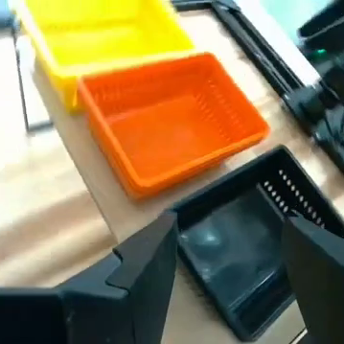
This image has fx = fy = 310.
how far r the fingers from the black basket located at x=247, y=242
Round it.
About 23 cm.
